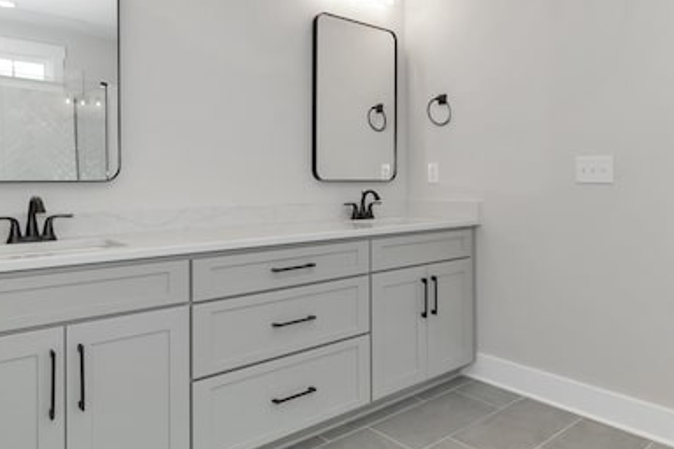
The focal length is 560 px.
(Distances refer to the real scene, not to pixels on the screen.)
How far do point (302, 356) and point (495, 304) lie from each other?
3.90 ft

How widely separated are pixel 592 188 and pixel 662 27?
74 cm

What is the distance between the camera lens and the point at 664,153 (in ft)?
7.38

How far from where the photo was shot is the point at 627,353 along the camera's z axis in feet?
8.03

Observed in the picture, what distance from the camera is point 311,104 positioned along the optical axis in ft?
9.45

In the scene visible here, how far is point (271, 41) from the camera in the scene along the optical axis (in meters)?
2.70

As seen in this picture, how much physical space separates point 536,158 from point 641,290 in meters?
0.75

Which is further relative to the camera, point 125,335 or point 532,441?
point 532,441

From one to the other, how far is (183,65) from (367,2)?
1.23 metres

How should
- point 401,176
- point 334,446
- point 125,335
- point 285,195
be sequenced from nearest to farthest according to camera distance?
point 125,335 → point 334,446 → point 285,195 → point 401,176

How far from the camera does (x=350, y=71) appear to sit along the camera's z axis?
9.89 feet

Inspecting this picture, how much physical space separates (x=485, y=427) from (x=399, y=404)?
43 cm

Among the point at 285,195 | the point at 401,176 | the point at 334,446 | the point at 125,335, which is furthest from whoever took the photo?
the point at 401,176

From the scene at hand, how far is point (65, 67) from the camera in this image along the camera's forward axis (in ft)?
6.98

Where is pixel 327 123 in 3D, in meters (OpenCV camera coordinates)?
(-0.05, -0.54, 2.94)

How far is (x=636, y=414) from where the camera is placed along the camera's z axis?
242 cm

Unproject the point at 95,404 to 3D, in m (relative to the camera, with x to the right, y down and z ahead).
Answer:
(-0.72, 0.53, 1.77)

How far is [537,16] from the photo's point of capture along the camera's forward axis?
2626mm

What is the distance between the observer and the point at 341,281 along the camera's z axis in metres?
2.38

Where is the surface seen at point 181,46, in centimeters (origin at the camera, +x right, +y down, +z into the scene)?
(-67, -78, 241)

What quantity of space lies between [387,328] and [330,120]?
3.67 feet

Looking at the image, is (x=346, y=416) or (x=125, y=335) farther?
(x=346, y=416)
